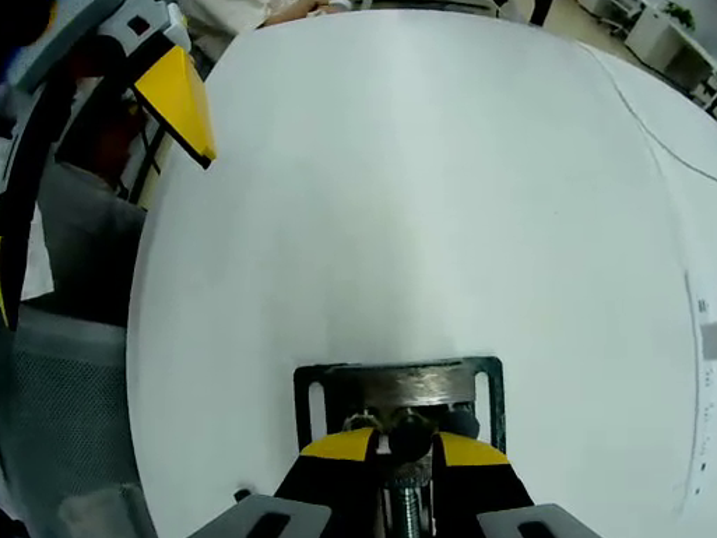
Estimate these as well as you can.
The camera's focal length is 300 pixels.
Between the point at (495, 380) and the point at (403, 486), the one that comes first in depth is the point at (403, 486).
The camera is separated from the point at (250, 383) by 18.9 cm.
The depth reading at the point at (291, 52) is 30.7 cm.
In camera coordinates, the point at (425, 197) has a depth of 21.7 cm.
